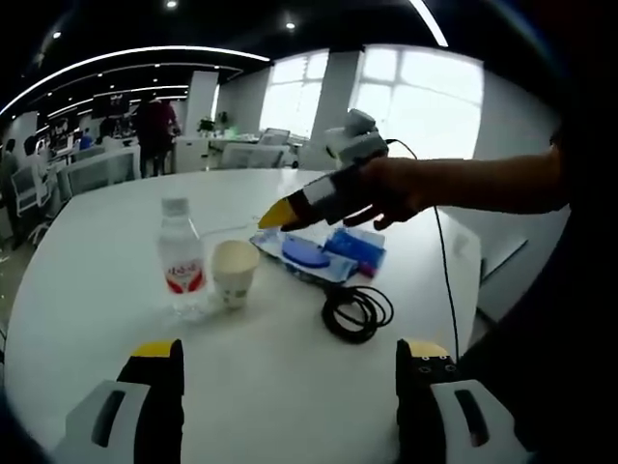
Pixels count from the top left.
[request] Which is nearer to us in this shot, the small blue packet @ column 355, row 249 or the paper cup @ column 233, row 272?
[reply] The paper cup
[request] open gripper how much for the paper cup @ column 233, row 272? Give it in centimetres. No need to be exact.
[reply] 6 centimetres
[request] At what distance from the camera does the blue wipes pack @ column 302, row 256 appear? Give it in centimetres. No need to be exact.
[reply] 41 centimetres
